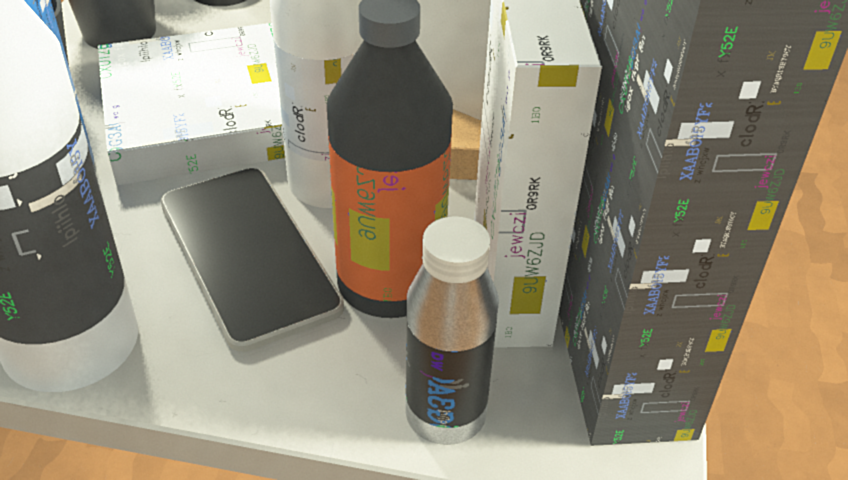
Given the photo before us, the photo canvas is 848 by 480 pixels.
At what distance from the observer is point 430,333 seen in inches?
17.35

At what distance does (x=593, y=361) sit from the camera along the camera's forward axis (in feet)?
1.593

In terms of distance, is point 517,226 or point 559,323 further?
point 559,323

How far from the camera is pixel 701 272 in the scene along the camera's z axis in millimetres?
412

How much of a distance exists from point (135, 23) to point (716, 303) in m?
0.526

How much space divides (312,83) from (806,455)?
52.68 inches

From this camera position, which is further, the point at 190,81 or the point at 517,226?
the point at 190,81

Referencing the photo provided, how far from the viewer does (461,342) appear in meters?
0.441

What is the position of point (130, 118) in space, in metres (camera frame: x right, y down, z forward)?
(-0.201, -0.083, 0.650)

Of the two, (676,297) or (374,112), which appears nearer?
(676,297)

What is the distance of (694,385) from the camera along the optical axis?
1.537ft

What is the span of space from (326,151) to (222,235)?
8.4cm

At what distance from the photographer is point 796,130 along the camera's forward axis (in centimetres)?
36.1

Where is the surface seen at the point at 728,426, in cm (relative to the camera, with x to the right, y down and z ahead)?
(52.6, 32.2, 164.0)

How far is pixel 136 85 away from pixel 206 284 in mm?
193

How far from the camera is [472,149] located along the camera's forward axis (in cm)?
63.6

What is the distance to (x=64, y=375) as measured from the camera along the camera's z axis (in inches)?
20.03
